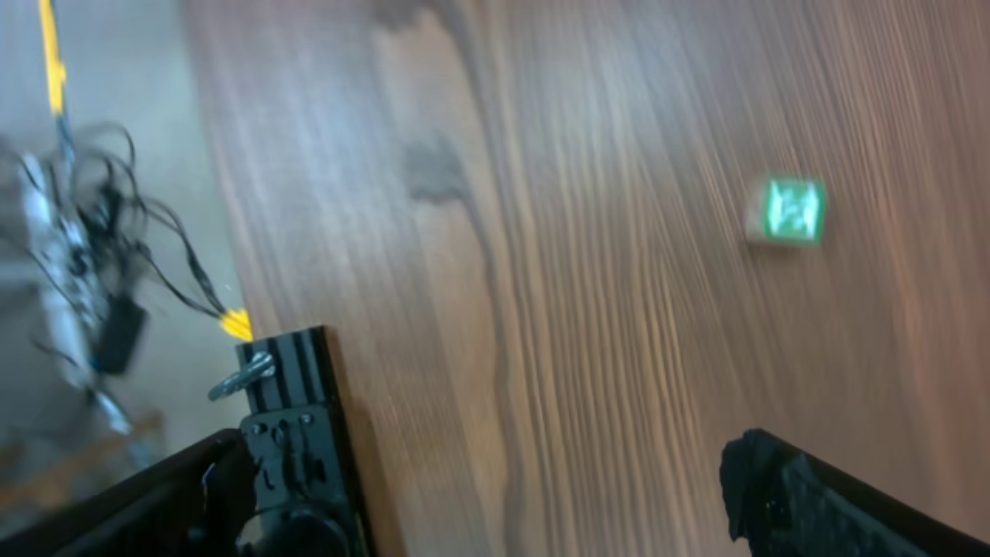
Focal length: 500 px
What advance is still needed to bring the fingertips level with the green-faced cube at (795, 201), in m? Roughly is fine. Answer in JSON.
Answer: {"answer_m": 0.19}
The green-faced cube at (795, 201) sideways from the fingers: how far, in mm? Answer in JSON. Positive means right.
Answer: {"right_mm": 164}
